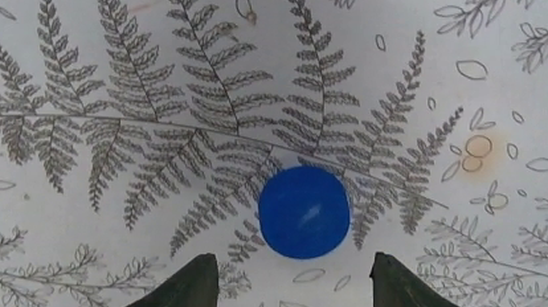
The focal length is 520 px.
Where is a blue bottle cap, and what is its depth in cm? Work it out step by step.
Position in the image: (303, 203)
Opposite edges: (303, 166), (303, 258)
Size in the image = 258 - 166 = 92 px
Actual size ≈ 3.1 cm
Depth = focal length · actual size / size in the image = 520 · 3.1 / 92 = 17.5 cm
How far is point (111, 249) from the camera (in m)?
0.18
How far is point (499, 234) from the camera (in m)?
0.19
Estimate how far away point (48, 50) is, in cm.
14.5
